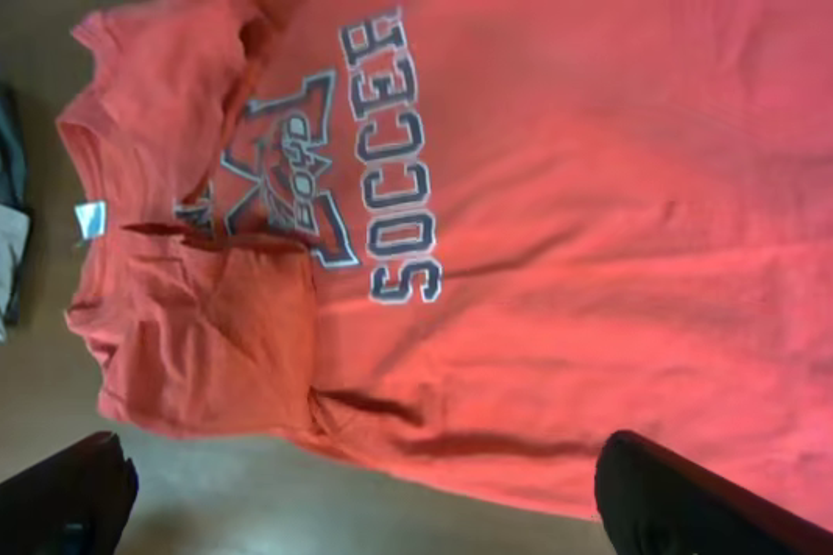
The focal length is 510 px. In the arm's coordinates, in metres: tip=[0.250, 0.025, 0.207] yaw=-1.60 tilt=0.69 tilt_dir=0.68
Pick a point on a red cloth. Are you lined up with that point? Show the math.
Red cloth: pixel (596, 186)
Spot straight below the gripper: (543, 362)
Offset right in the image ≈ 0.029 m
Offset up in the image ≈ 0.096 m
Image right, in the arm's axes = (cos(yaw), sin(yaw)) = (cos(-1.60), sin(-1.60)) = (-0.029, -1.000)
Image up, in the arm's axes = (-sin(yaw), cos(yaw)) = (1.000, -0.029)
Move = offset right × image right + offset up × image up = 0.029 × (-0.029, -1.000) + 0.096 × (1.000, -0.029) = (0.095, -0.032) m
Goal = tip + move = (0.250, 0.025) + (0.095, -0.032) = (0.345, -0.007) m
Distance to move = √(0.095² + (-0.032)²) = 0.100 m
Lined up (within 0.02 m)? 0.100 ≥ 0.02, so no
